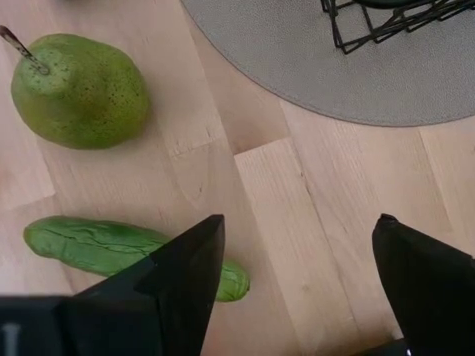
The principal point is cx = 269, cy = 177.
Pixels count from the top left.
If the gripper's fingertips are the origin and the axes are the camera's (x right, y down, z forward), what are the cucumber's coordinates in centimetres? -10.2, 3.2, 9.8
